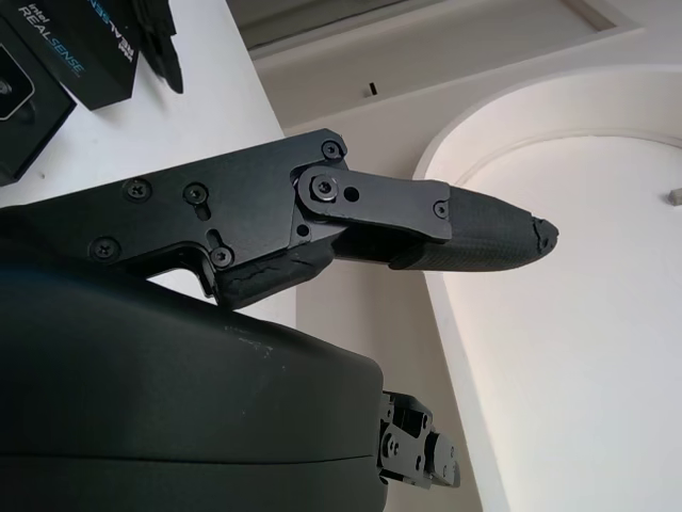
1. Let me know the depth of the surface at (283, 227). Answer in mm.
Maybe 85 mm.
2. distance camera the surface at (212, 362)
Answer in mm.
61 mm from the camera.
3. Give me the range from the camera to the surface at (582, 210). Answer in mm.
Roughly 786 mm.
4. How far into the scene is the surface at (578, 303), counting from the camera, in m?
Depth: 0.70 m.
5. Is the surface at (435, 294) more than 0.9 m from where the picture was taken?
nope
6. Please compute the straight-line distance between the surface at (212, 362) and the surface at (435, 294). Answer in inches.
I get 25 in.
